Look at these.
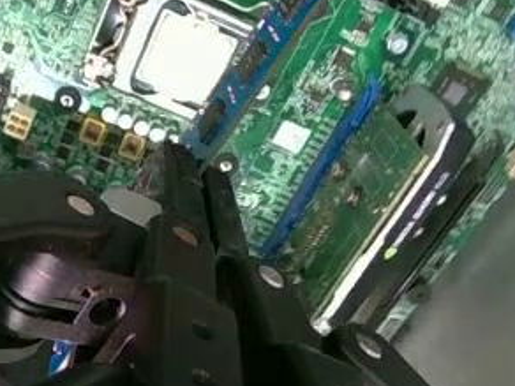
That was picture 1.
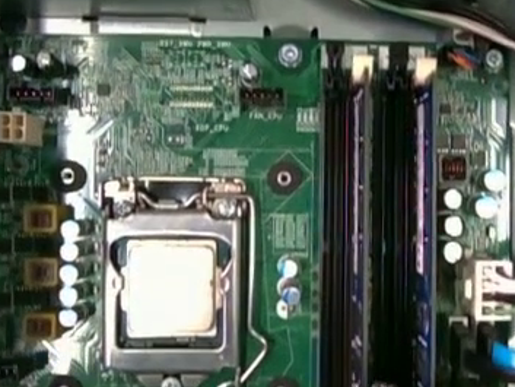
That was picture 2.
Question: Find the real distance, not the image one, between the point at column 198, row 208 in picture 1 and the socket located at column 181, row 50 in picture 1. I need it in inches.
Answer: 5.8 in

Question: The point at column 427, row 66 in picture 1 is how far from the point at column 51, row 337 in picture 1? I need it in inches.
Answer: 9.1 in

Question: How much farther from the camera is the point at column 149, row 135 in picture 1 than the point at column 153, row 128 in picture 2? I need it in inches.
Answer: 3.5 in

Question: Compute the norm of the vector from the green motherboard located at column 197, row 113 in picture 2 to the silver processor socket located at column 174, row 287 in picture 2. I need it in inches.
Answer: 2.4 in

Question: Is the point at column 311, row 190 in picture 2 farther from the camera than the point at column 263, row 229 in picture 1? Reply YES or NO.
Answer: NO

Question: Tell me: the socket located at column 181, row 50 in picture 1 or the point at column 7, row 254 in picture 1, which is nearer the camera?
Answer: the point at column 7, row 254 in picture 1

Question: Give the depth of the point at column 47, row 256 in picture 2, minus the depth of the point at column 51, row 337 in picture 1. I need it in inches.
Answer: 3.8 in

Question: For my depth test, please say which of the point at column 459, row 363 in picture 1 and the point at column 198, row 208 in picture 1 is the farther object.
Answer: the point at column 459, row 363 in picture 1

